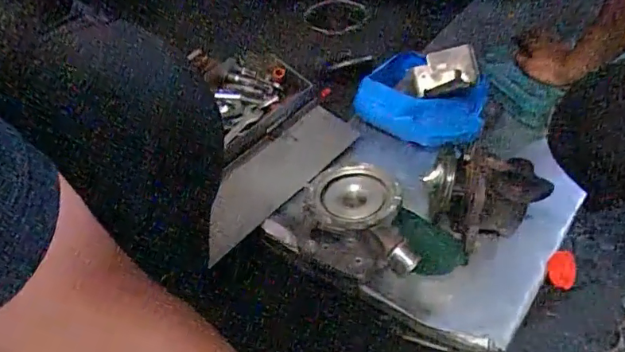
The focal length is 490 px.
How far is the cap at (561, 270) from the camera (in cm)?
66.3
